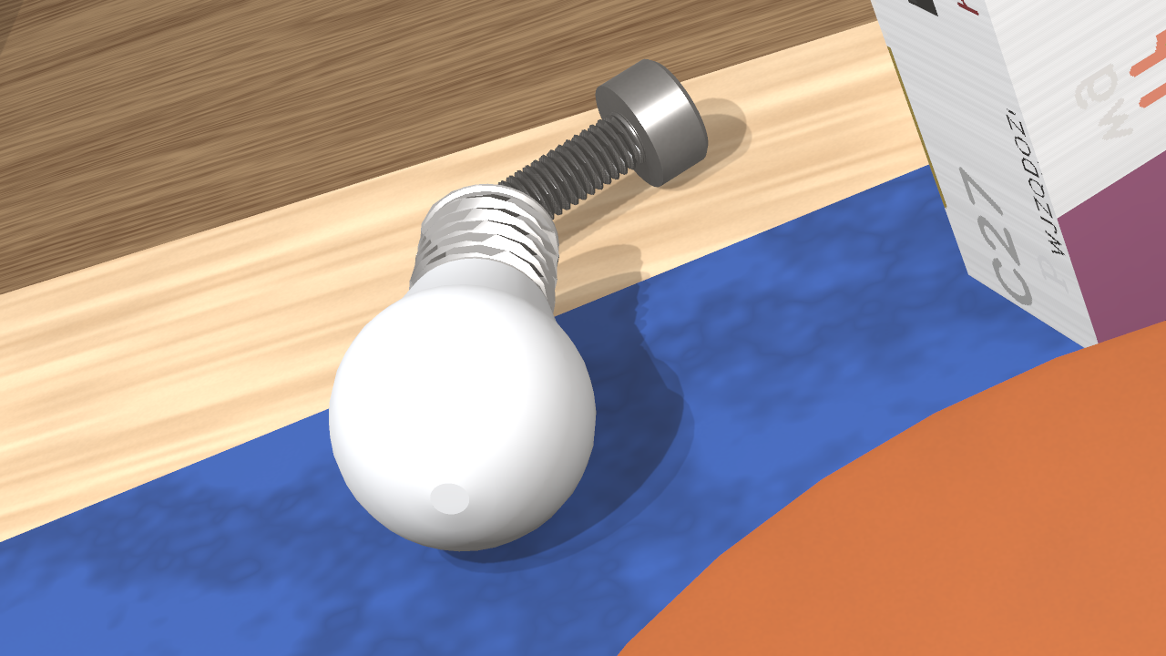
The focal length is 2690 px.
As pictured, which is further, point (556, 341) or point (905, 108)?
point (905, 108)

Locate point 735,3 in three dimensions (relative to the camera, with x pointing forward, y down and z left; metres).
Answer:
(1.980, -0.239, -0.112)

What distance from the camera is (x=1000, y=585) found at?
374mm

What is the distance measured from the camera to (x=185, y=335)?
547 millimetres

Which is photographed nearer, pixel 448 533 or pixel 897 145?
pixel 448 533

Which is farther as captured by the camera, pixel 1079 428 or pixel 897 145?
pixel 897 145

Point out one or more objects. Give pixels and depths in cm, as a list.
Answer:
- bolt (625, 139): 51.7 cm

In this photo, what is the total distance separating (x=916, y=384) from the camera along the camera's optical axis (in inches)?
17.32

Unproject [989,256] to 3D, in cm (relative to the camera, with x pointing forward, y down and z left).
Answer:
(44.5, -1.2, -6.7)

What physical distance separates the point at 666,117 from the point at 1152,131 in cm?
12.2

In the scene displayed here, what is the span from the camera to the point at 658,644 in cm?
37.4

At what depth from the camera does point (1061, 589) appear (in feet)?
1.220

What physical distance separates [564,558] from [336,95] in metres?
1.694

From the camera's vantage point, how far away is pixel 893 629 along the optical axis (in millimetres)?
373

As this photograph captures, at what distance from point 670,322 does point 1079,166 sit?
0.321 ft

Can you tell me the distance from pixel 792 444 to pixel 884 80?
0.113 m

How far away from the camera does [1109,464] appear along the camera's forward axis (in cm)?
38.1

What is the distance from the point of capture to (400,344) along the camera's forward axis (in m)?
0.425
